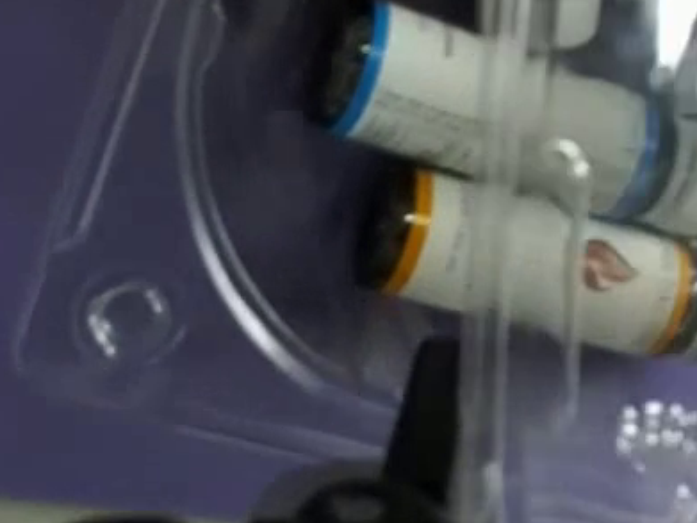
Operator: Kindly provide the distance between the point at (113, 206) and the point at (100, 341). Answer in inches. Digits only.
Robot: 1.0
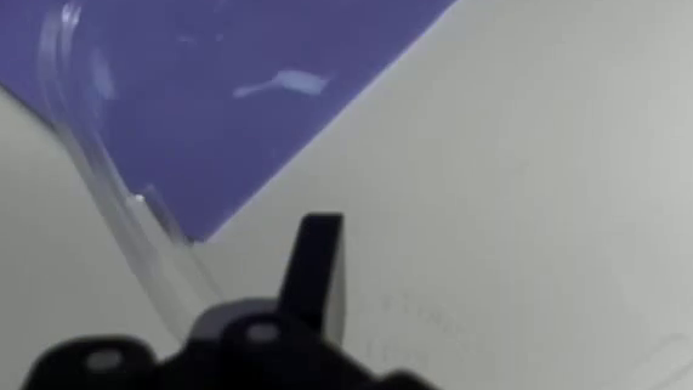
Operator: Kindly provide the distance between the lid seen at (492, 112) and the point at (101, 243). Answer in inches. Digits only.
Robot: 4.9
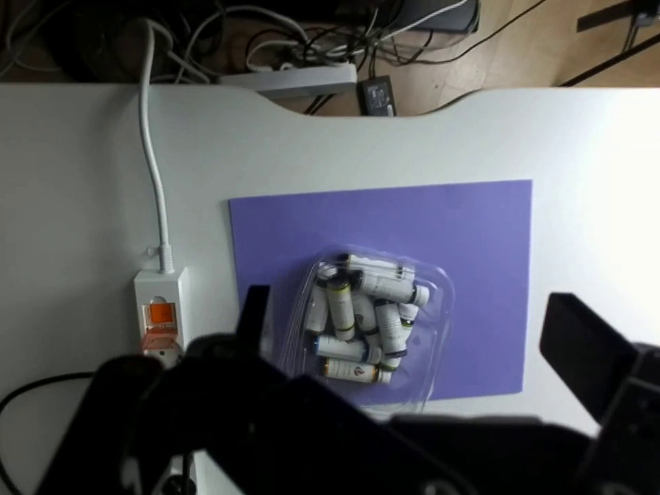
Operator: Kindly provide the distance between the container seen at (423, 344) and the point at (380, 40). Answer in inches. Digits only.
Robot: 32.5
